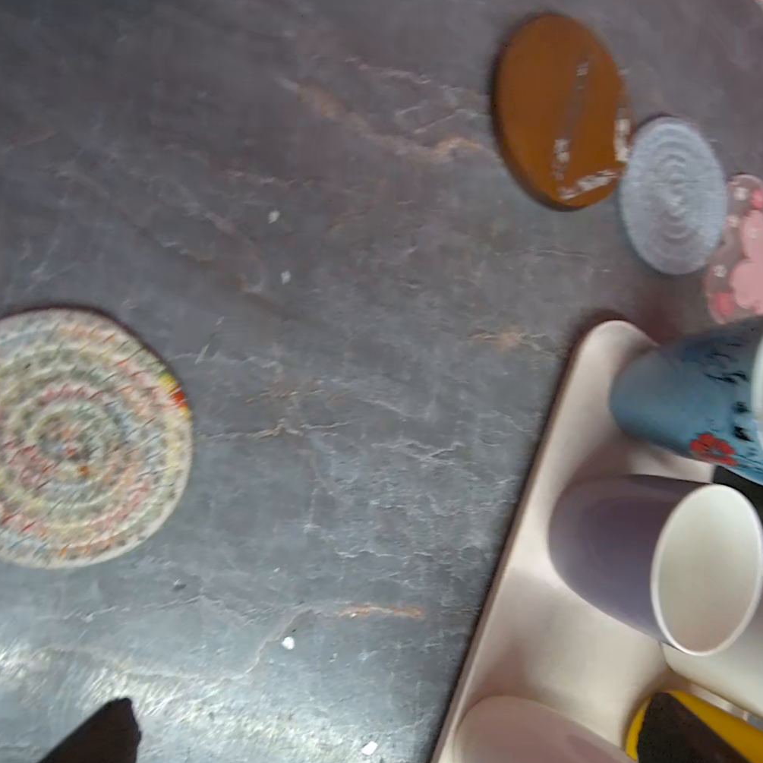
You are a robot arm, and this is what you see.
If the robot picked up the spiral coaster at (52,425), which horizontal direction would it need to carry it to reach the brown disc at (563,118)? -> right
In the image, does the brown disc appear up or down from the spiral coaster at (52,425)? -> up
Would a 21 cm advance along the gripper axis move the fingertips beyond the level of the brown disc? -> nope
